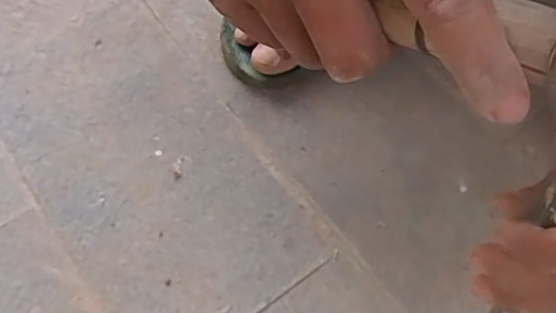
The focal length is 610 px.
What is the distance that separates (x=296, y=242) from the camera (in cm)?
43.1

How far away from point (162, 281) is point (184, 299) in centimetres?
2.0

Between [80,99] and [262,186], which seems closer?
[262,186]

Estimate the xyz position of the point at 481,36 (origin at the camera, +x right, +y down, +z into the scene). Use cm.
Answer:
(5.7, -3.4, 16.6)

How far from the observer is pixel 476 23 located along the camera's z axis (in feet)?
0.540

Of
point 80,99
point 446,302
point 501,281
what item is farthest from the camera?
point 80,99

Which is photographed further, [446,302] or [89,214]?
[89,214]

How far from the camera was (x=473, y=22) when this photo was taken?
6.48 inches

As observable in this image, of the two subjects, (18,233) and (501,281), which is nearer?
(501,281)

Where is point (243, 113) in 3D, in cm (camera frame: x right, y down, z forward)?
(-2.6, -3.4, 48.4)

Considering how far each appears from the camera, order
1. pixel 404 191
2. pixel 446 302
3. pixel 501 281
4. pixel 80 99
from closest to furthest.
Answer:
pixel 501 281, pixel 446 302, pixel 404 191, pixel 80 99

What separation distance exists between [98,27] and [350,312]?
32.0 cm

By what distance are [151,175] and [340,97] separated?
6.14 inches

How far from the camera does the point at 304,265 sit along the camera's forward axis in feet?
1.385

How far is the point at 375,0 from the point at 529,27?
0.162 feet

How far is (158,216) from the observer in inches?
17.49

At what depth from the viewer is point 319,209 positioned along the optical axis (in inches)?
17.34

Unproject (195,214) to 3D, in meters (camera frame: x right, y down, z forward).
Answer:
(-0.058, 0.041, 0.444)

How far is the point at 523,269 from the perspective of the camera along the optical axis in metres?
0.238

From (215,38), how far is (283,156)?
131 mm

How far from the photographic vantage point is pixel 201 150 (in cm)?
46.9

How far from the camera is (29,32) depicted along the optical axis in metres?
0.533
